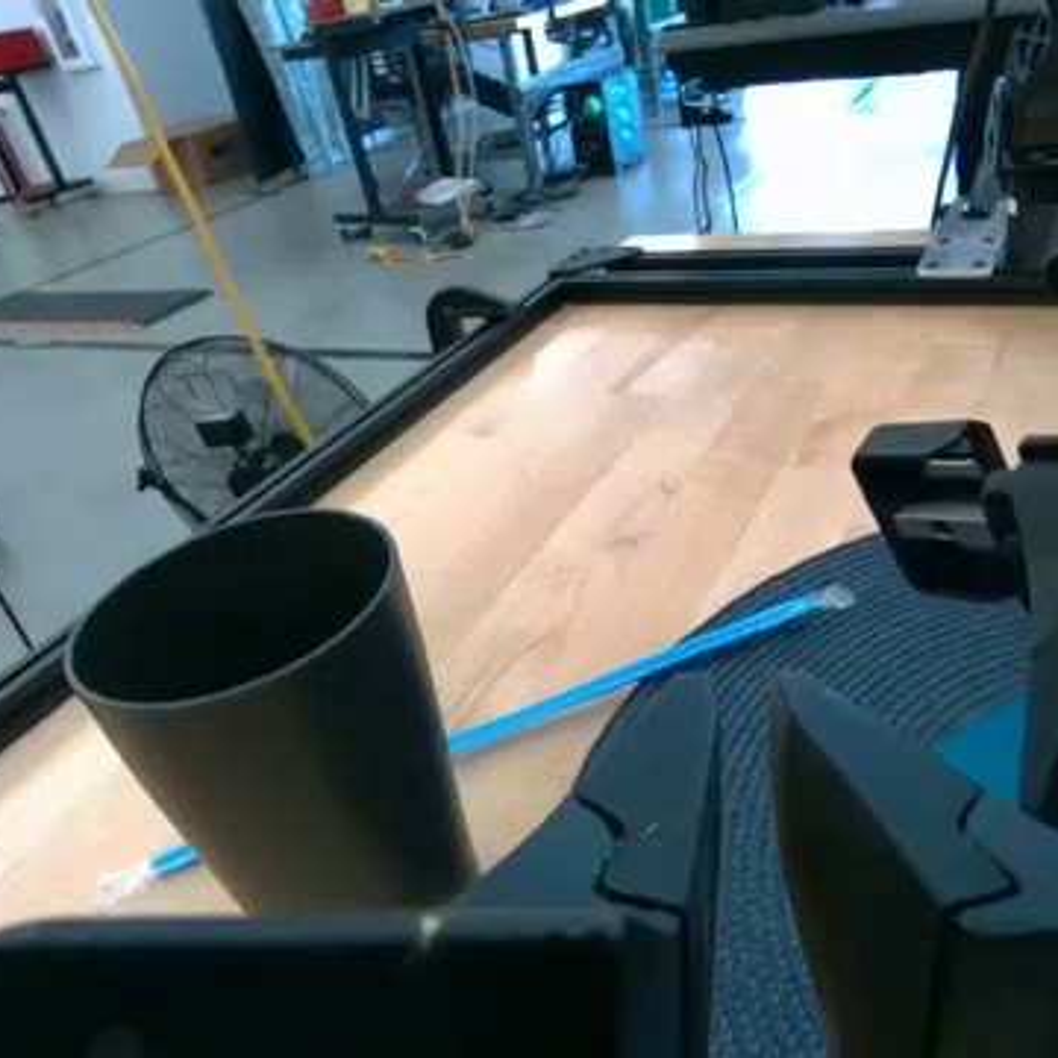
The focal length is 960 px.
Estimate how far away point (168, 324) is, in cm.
398.1
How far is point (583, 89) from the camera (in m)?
4.877
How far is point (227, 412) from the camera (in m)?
1.776
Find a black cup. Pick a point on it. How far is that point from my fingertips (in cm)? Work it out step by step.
Where the fingertips would meet: at (733, 706), depth ~ 11.0 cm
Black cup: at (257, 706), depth ~ 19.5 cm
Ahead = object depth - fingertip depth = 19.5 - 11.0 = 8.5 cm
Right of the fingertips ~ -9.0 cm
Down from the fingertips ~ 1.5 cm
Distance = sqrt(ahead**2 + right**2 + down**2) = sqrt(8.5**2 + (-9.0)**2 + 1.5**2) = 12.5 cm
